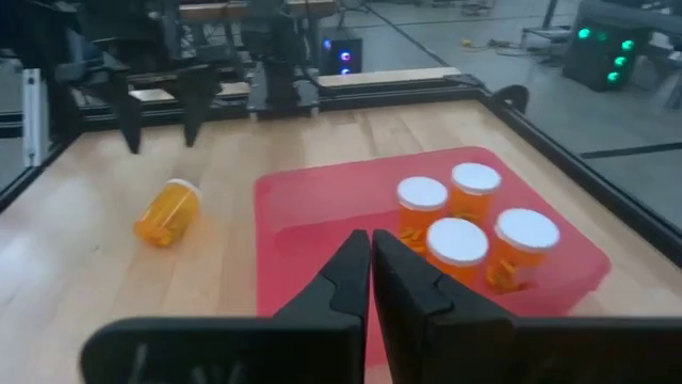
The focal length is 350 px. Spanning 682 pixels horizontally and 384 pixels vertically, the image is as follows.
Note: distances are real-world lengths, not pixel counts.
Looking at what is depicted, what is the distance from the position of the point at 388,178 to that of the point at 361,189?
31 mm

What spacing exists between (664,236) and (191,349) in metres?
0.455

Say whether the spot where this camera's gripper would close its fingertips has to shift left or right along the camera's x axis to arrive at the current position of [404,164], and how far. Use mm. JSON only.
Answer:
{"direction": "right", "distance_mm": 57}

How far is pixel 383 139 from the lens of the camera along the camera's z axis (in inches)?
21.15

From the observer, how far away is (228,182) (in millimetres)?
453

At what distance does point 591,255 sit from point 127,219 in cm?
46.5

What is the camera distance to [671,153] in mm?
2268

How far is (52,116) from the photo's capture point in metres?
0.535

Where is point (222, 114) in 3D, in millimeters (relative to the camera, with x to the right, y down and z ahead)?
(-213, -136, 603)

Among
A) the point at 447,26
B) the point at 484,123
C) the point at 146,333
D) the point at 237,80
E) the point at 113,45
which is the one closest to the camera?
the point at 146,333

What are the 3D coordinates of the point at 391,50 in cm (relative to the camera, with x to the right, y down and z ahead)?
(60.0, -168.6, 407.6)

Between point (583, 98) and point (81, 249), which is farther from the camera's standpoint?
point (583, 98)

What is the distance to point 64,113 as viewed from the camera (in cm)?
54.8

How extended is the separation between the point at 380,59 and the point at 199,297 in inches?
153.85

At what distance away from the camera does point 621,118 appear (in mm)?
2699

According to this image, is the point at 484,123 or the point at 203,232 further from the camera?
the point at 484,123

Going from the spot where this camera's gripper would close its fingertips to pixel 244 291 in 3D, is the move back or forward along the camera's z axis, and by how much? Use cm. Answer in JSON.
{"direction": "forward", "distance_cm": 20.2}

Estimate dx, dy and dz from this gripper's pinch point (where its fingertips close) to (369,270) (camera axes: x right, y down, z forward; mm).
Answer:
(-5, -1, -36)

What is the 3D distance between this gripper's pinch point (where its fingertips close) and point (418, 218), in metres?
0.220

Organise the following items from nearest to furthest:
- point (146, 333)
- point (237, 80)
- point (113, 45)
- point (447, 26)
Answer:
1. point (146, 333)
2. point (113, 45)
3. point (237, 80)
4. point (447, 26)

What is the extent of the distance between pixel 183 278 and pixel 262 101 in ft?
1.208

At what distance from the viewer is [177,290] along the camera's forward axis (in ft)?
1.031

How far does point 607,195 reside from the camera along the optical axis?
39.3cm

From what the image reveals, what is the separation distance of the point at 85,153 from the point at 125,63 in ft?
0.864

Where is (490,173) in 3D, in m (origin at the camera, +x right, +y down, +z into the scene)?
(0.150, -0.018, 0.340)

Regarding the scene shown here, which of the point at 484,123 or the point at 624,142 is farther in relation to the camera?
the point at 624,142

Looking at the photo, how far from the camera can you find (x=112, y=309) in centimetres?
29.8
